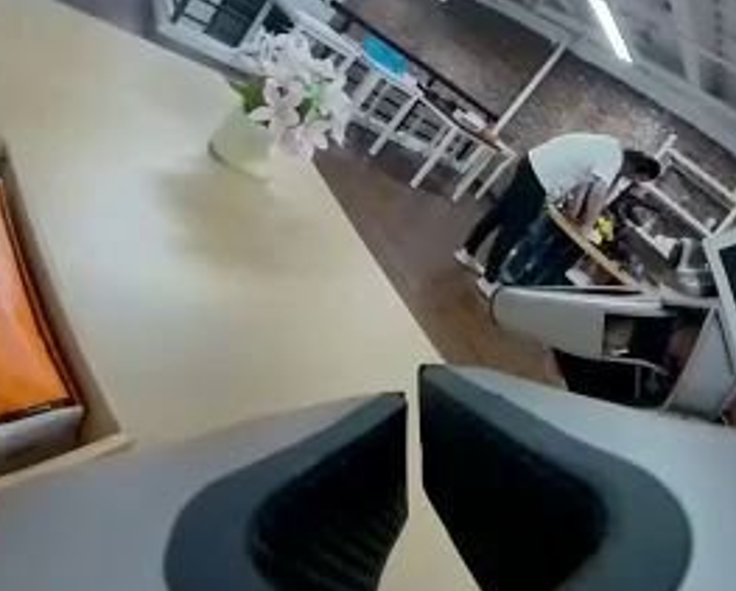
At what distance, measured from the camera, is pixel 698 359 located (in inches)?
6.84

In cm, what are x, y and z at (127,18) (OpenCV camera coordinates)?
(-204.4, -209.3, 271.4)

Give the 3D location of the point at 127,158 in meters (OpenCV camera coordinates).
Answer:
(-0.281, -0.142, 0.439)

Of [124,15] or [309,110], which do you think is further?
[124,15]

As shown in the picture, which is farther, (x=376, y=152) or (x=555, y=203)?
(x=376, y=152)

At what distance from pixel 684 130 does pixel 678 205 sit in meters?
0.825

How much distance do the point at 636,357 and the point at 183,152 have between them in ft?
1.788

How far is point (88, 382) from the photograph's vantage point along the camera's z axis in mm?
194

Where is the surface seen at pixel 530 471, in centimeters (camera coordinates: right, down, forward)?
(2.9, 3.4, 7.7)

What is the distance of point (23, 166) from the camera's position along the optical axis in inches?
13.05

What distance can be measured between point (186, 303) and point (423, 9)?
16.608 ft

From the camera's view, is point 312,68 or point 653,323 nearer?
point 653,323

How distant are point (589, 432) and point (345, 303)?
0.454 metres

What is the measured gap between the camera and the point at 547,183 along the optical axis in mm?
2452

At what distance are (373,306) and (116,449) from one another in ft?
1.315

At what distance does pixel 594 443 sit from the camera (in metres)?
0.072

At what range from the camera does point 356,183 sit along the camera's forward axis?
2.959 m

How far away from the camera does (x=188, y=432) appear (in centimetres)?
30.0

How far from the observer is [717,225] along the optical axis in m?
3.401

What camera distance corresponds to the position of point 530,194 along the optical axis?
2618mm

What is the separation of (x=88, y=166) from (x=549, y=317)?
0.448 metres

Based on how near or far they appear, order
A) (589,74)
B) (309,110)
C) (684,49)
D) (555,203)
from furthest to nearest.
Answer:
(589,74) → (684,49) → (555,203) → (309,110)

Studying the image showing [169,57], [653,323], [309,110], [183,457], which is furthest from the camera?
[169,57]
